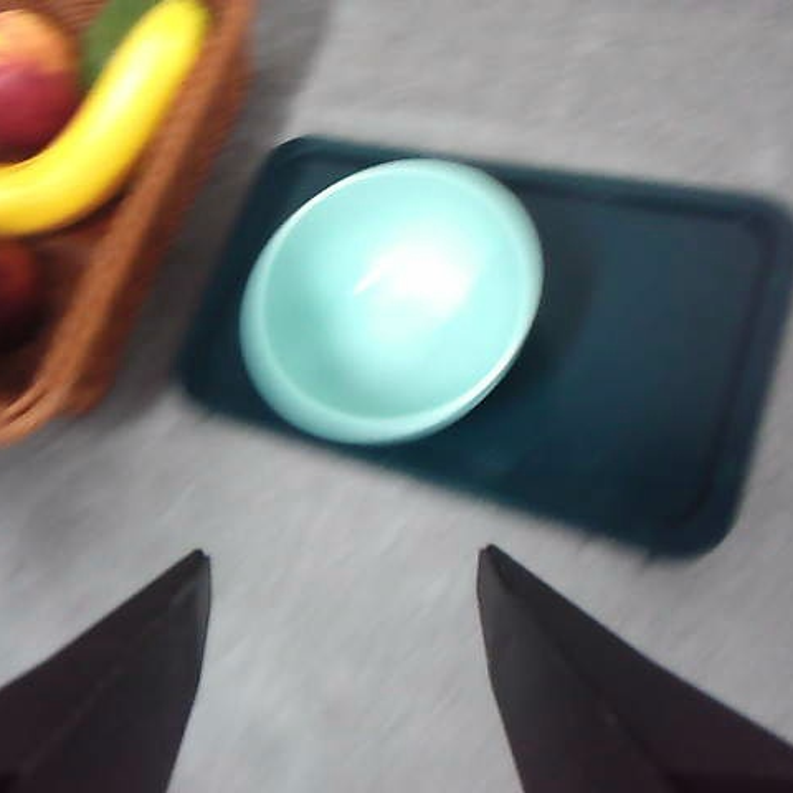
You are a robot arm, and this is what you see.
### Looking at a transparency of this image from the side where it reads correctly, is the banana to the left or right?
Left.

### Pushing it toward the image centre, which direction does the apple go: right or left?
Right.

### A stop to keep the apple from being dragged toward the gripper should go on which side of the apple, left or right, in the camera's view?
Right.

